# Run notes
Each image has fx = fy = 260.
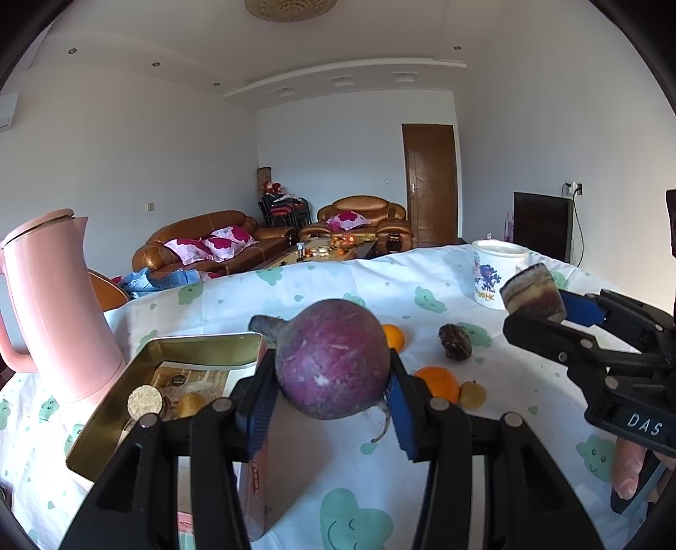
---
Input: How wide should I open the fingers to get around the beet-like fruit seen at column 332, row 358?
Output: 43mm
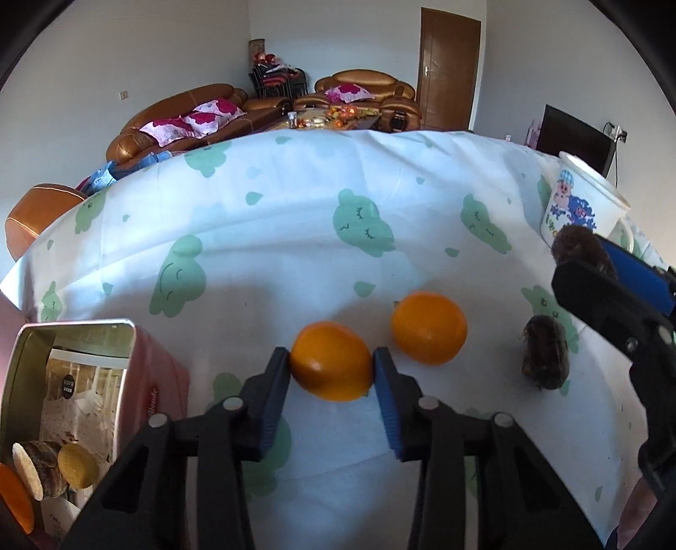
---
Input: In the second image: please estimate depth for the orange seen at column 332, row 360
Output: 103mm
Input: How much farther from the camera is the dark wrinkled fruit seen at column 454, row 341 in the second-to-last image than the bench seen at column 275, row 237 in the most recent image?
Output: 61mm
